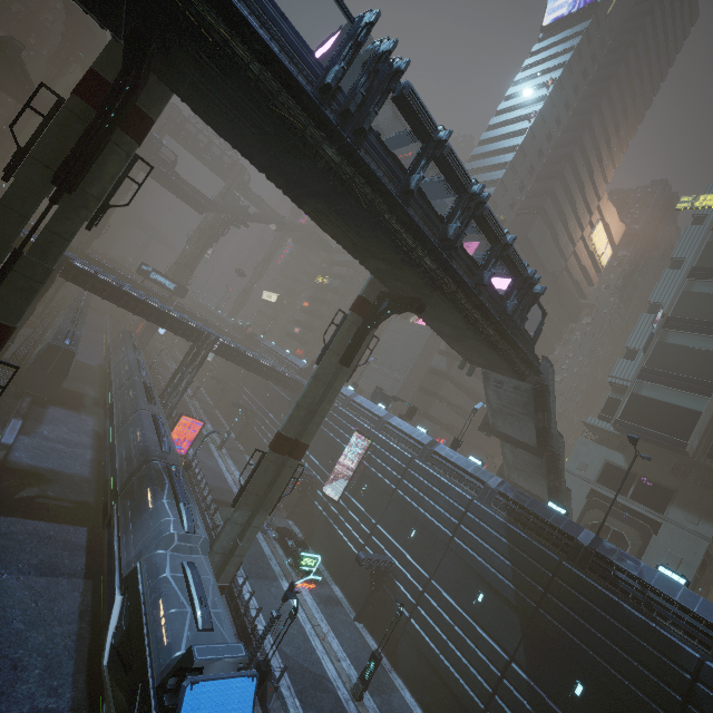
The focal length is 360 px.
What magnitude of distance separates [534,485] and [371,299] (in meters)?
22.5

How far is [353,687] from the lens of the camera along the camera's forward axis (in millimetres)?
19422

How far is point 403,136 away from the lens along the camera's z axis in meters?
15.3

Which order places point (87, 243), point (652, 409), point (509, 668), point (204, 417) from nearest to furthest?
point (509, 668), point (652, 409), point (204, 417), point (87, 243)

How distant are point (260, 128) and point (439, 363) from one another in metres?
42.1

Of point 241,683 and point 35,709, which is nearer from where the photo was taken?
point 241,683

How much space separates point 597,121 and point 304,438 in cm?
6386

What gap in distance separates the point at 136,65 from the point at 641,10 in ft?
264

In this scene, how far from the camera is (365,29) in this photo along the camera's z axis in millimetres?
10555

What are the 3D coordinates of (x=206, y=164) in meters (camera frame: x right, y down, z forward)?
(-33.55, -43.02, 79.81)

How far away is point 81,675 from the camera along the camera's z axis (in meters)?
14.4

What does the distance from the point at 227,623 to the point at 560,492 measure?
25425 mm

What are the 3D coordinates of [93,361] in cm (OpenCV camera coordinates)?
(-3808, 72, 5153)

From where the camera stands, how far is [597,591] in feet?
59.7

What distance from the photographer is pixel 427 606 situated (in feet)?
76.6

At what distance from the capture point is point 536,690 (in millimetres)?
18062

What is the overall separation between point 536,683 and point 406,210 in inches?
952

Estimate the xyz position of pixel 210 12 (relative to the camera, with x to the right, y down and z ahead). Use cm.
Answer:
(-369, -865, 897)

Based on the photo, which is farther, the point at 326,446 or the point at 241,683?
the point at 326,446

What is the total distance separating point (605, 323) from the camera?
78.3m

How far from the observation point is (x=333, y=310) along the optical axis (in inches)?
2778

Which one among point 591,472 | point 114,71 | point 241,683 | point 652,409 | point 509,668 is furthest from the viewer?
point 591,472

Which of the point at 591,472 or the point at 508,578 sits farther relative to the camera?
the point at 591,472
